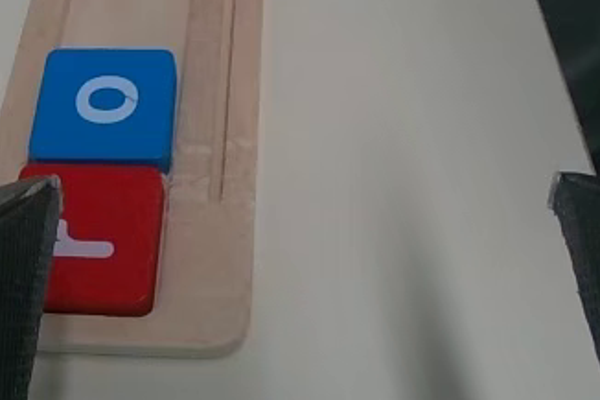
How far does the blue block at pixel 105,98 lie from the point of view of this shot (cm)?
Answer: It's 16.3 cm away.
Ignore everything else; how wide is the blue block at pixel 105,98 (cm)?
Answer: That'd be about 3.0 cm.
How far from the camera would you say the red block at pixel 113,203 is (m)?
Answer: Approximately 0.149 m.
